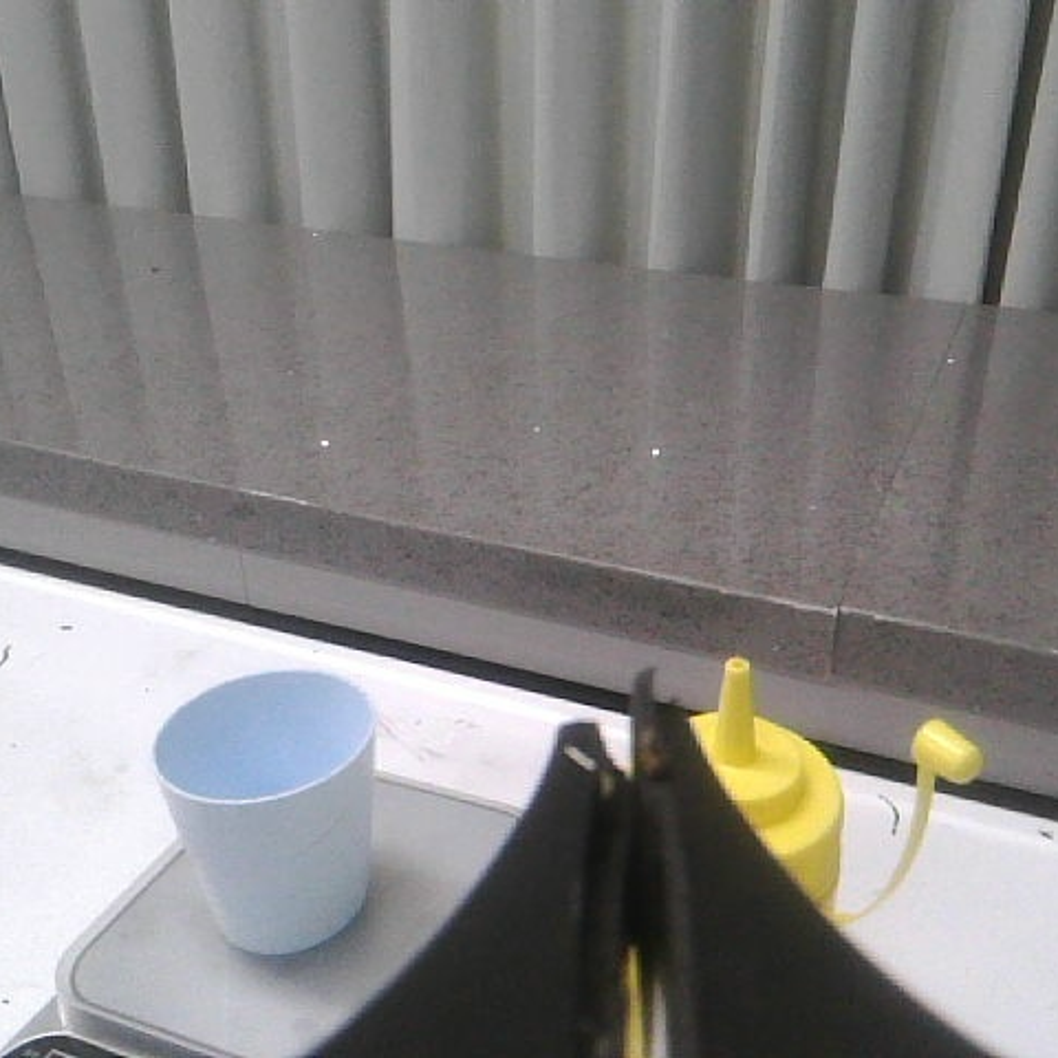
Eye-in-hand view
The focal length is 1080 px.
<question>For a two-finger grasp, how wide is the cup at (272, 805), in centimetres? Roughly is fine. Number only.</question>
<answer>7</answer>
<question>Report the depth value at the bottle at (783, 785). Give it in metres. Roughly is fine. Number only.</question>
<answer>0.29</answer>
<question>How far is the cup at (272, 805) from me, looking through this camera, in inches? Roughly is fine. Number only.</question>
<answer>14</answer>
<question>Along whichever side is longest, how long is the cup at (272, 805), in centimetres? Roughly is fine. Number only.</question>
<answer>10</answer>
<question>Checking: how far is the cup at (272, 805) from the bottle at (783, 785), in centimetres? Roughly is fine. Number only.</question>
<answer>17</answer>
